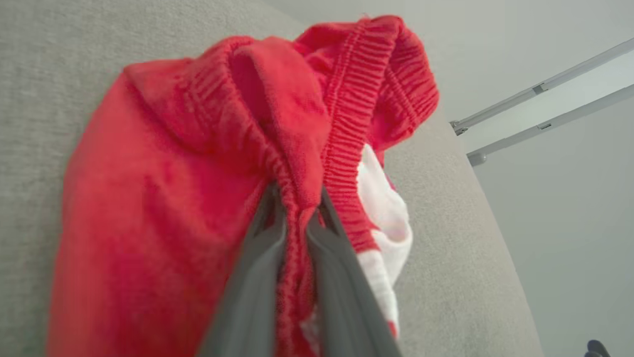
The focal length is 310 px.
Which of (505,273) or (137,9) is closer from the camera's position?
(137,9)

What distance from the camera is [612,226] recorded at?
836mm

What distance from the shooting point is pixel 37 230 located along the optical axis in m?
0.090

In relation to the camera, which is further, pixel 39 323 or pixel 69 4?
pixel 69 4

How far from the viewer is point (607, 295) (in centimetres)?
80.3

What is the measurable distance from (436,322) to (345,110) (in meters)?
0.195

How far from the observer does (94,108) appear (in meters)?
0.117

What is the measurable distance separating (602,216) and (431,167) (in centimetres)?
82.0

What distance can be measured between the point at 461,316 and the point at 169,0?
0.325m

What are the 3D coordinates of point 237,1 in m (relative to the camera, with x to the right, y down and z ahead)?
(-0.063, -0.140, 0.234)

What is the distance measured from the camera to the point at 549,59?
861mm

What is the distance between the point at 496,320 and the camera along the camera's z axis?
12.67 inches

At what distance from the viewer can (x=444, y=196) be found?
36.6 centimetres

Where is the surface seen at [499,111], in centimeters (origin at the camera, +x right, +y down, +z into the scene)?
(61.1, -22.6, 103.4)

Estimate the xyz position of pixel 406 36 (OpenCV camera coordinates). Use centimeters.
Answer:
(3.5, -5.6, 11.9)

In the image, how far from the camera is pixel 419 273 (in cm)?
24.5

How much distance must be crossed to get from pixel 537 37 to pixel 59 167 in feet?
3.235

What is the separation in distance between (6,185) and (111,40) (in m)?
0.081

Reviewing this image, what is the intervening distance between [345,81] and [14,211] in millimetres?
118

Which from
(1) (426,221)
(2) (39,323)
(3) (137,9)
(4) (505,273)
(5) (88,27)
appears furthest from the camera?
(4) (505,273)

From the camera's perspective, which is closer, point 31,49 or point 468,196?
point 31,49

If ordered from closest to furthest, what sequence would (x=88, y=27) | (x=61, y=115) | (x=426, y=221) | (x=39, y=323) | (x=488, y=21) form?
1. (x=39, y=323)
2. (x=61, y=115)
3. (x=88, y=27)
4. (x=426, y=221)
5. (x=488, y=21)

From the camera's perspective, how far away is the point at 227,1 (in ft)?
0.732
